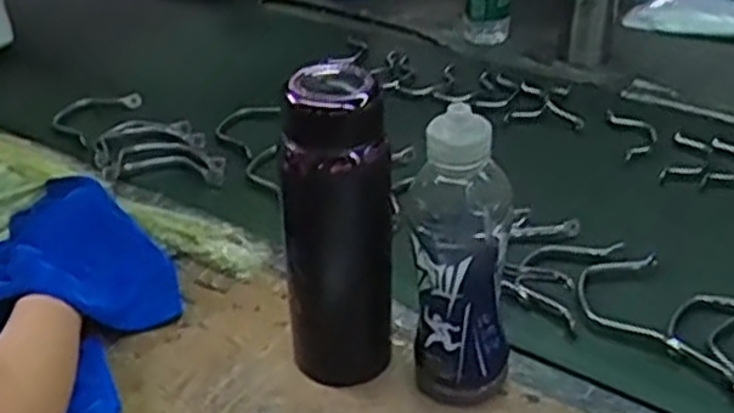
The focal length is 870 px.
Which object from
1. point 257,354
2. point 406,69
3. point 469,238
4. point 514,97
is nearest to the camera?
point 469,238

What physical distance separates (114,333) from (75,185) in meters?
0.147

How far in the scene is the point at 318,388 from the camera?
0.664 meters

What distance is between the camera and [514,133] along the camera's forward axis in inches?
41.07

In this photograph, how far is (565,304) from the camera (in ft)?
2.331

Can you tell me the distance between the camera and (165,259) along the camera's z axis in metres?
0.780

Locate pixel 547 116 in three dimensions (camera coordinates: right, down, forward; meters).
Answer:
(0.218, -0.109, 1.055)

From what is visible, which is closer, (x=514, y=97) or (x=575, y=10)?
(x=514, y=97)

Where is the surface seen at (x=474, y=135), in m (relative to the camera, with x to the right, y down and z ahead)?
(0.068, -0.045, 0.554)

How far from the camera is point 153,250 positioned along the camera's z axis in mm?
780

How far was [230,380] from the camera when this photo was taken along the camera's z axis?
0.670 meters

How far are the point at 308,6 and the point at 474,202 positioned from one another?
2.966 feet

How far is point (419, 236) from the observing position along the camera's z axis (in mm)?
577

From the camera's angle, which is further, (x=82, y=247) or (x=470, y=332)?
(x=82, y=247)

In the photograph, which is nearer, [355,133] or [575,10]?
[355,133]

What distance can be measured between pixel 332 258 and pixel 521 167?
0.503 m

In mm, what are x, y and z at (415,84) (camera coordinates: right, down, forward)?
(64, -162, 1155)

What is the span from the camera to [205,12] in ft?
4.563

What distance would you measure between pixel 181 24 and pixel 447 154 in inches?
36.94

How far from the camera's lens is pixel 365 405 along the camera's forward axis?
65.4 centimetres

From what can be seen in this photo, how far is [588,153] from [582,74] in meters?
0.222

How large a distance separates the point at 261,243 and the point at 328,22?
60.5cm

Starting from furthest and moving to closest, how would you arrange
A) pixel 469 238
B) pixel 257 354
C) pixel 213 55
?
pixel 213 55
pixel 257 354
pixel 469 238
